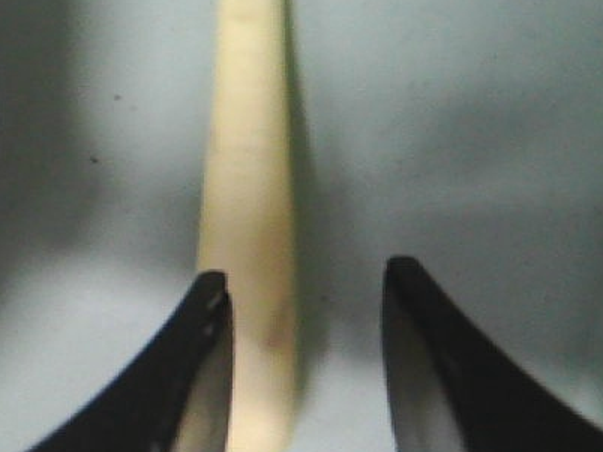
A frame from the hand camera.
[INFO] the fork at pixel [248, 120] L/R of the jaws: left
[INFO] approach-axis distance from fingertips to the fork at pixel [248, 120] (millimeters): 29
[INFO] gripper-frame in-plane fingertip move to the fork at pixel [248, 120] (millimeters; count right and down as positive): (-13, -23)
